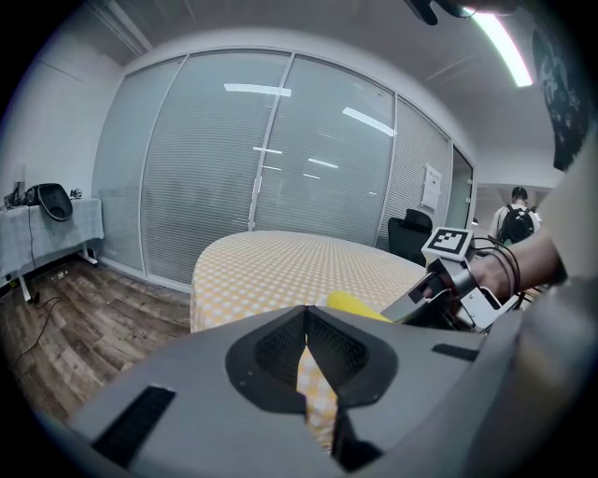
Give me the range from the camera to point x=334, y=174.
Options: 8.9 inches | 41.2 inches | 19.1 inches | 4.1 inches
41.2 inches

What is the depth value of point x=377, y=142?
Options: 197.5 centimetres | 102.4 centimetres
102.4 centimetres

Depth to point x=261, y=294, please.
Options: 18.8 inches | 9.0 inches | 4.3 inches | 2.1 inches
9.0 inches

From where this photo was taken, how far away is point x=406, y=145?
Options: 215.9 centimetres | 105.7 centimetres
105.7 centimetres

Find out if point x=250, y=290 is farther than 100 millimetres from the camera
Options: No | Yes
Yes

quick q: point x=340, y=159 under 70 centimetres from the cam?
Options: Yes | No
No

